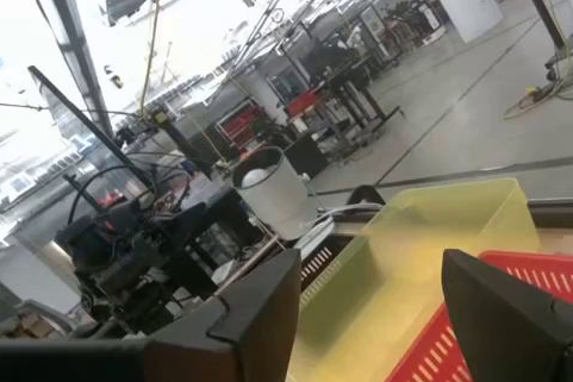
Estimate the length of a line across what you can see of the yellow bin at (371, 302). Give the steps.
True span ≈ 31.6 cm
Edges: (292, 381), (513, 180)
Span in pixels = √((513 − 292)² + (381 − 180)²) = 299 px
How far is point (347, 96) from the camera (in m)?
3.845
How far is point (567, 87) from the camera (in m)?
2.703
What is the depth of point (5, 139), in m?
2.920
